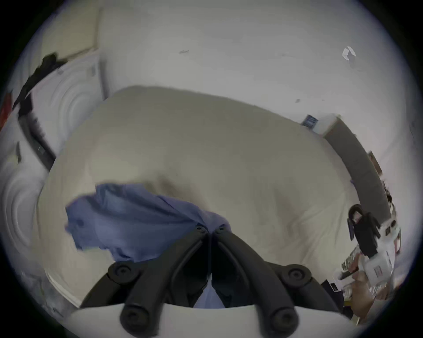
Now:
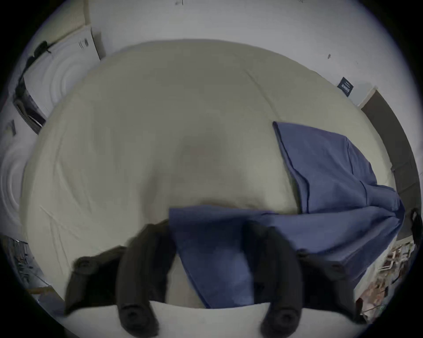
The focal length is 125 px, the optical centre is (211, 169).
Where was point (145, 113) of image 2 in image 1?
[192, 189]
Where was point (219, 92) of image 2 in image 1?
[226, 173]
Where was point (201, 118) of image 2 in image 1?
[221, 192]
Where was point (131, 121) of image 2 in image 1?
[184, 193]
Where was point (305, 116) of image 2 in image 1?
[269, 177]
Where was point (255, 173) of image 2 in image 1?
[246, 215]
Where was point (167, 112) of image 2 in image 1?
[204, 189]
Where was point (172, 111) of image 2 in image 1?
[206, 188]
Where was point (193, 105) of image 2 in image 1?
[215, 184]
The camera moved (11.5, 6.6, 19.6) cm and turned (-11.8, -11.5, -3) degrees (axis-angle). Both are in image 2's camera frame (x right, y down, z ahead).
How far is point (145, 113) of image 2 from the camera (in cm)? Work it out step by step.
Match in image 1: (192, 189)
Lens distortion: too large to triangulate
Estimated depth ≈ 16.0 cm
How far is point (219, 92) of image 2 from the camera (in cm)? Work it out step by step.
Match in image 1: (226, 173)
Lens distortion: too large to triangulate
Estimated depth ≈ 18.6 cm
